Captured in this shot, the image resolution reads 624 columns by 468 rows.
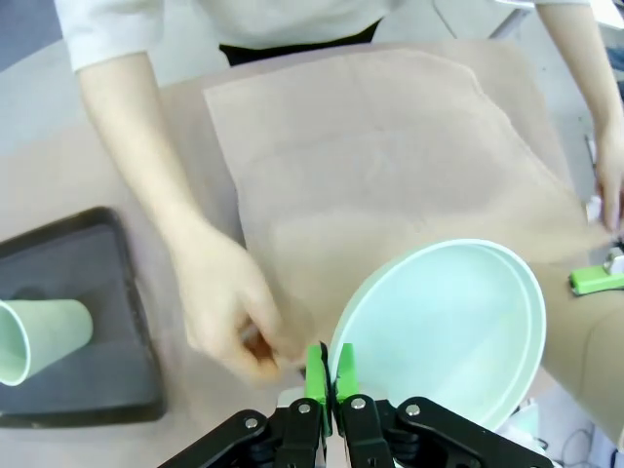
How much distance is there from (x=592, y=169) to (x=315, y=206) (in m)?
1.849

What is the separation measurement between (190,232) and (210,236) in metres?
0.016

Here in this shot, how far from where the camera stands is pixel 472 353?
0.510 ft

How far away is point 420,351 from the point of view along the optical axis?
15.6cm

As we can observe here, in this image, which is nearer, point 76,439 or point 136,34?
point 136,34

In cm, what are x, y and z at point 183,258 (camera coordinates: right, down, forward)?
(-10.0, 1.5, 26.5)

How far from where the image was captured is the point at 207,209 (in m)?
0.436

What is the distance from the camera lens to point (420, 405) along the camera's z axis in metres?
0.096

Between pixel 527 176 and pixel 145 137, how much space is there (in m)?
0.507

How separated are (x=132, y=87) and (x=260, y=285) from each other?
21.3cm

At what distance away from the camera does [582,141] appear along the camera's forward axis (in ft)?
4.788

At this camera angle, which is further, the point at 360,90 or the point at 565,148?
the point at 565,148

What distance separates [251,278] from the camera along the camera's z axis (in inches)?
10.79

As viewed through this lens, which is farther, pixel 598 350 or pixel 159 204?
pixel 159 204

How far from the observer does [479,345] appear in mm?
154

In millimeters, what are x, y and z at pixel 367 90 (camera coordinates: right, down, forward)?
(78, -209, 463)

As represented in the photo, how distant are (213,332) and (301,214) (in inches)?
8.40

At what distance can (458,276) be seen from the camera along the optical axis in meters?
0.143

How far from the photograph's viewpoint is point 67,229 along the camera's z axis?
0.404 metres

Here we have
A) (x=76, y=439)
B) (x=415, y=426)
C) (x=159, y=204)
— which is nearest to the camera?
(x=415, y=426)

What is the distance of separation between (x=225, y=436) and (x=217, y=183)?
384 millimetres

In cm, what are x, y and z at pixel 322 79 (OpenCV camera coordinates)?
(1.5, -22.2, 45.8)

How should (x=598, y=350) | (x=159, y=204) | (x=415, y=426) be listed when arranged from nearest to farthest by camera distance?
(x=415, y=426), (x=598, y=350), (x=159, y=204)
